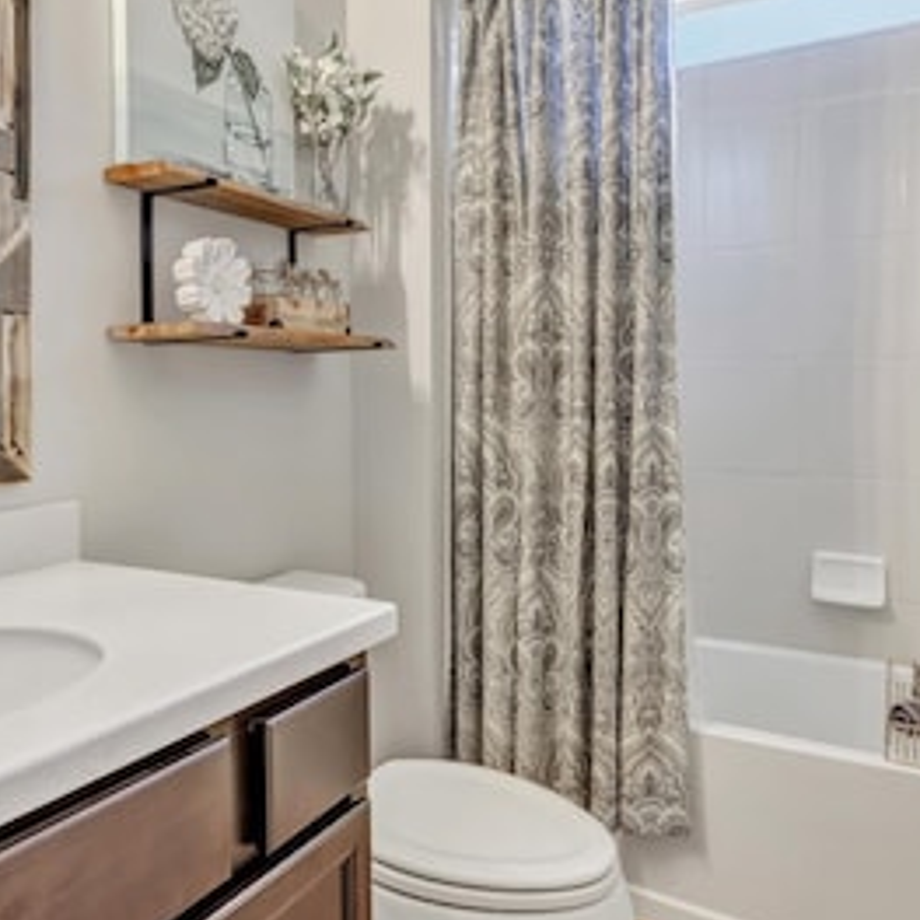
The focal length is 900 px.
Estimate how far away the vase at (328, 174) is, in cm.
189.6
